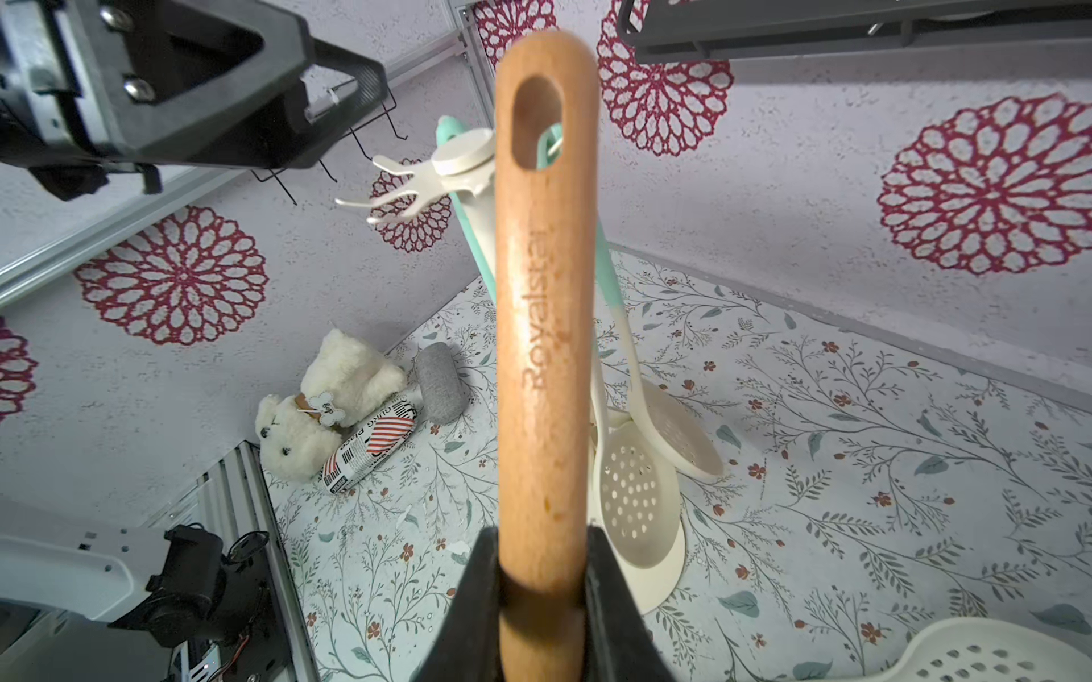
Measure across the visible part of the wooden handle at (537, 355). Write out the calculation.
True size: about 1.7 cm
Opposite edges: (498, 355), (588, 356)
Size in the image = sqrt((588 - 498)^2 + (356 - 355)^2) = 90 px
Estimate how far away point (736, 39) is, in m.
0.35
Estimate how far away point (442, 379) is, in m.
0.62
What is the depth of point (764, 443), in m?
0.44
